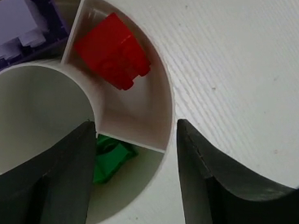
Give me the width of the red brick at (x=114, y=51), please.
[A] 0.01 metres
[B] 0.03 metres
[B] 0.03 metres
